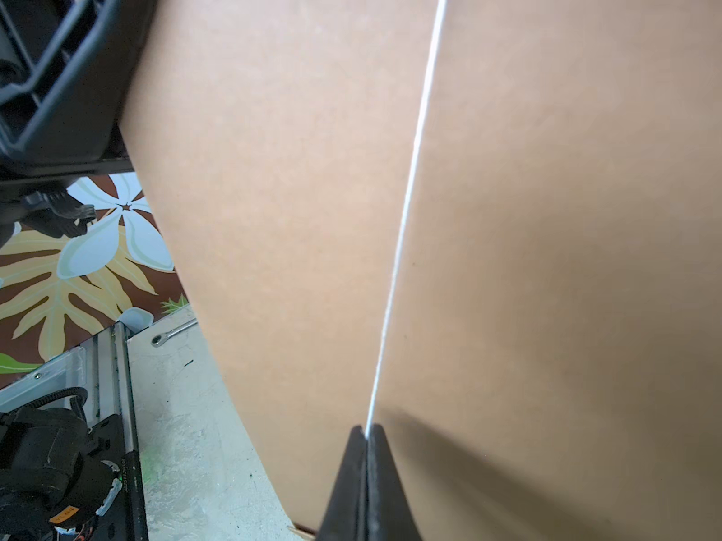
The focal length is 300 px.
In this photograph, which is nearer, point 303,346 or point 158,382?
point 303,346

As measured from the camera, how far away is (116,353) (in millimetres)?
553

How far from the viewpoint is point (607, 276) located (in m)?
0.066

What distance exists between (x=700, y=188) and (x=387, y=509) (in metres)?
0.081

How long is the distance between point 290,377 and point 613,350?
0.109 meters

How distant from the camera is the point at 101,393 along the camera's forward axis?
0.498m

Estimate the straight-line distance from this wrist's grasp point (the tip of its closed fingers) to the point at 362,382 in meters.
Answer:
0.021

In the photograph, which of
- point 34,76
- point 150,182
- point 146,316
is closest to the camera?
point 34,76

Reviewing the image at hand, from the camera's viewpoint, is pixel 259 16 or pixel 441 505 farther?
pixel 441 505

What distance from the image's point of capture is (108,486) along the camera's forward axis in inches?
14.86

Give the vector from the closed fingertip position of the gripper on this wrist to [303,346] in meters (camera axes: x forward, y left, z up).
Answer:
(0.021, 0.024, 0.024)

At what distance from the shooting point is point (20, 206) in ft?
0.389

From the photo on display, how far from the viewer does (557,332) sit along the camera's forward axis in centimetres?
7.6

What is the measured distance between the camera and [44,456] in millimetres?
301

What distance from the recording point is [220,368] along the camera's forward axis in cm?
14.5

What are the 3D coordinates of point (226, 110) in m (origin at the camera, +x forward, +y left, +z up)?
(0.087, 0.038, 0.043)

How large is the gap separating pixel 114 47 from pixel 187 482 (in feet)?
1.510

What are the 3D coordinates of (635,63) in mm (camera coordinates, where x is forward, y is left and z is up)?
(50, -46, 32)

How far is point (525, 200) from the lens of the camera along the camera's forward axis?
0.066 m

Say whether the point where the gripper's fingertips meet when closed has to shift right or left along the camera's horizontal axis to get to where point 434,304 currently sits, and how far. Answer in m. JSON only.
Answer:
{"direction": "right", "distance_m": 0.019}

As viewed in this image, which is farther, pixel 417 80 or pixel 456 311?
pixel 456 311

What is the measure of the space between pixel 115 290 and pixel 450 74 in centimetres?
70.6

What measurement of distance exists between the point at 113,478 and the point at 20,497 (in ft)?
0.376

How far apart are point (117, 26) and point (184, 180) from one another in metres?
0.040

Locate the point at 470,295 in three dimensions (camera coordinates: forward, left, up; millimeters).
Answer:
(82, -30, -6)

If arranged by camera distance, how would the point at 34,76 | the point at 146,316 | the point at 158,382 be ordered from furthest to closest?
1. the point at 146,316
2. the point at 158,382
3. the point at 34,76

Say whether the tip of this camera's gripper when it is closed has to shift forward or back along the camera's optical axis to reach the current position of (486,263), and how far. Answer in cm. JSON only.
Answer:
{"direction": "back", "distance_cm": 1.9}
